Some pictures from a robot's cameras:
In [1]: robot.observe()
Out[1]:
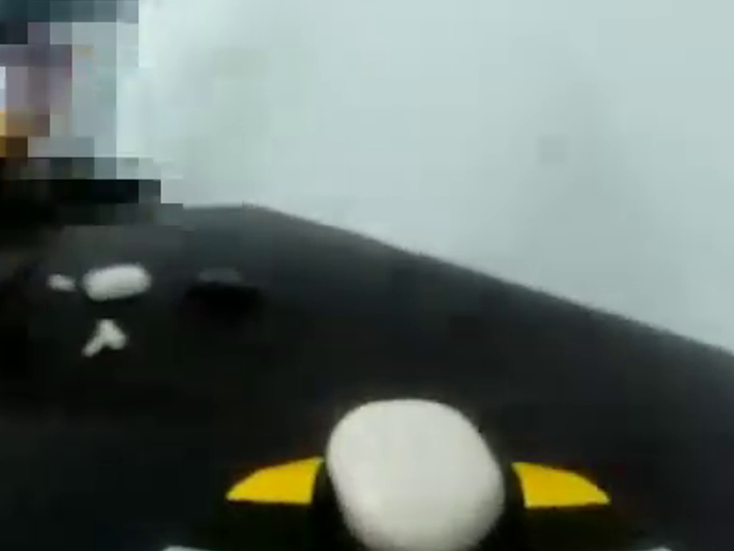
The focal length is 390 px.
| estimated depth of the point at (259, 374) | 227 mm |
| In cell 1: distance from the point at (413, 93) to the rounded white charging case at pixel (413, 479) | 575 mm |
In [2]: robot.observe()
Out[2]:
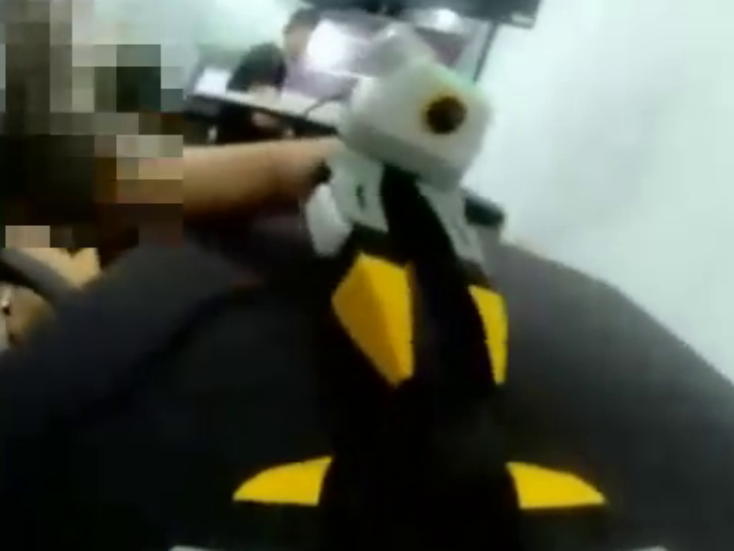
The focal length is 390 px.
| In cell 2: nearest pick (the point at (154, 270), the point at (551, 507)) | The point at (551, 507) |
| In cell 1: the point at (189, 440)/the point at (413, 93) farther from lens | The point at (413, 93) |
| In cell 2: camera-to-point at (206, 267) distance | 238 mm |
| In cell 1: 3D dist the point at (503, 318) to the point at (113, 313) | 352 mm |
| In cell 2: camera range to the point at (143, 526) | 79 mm |
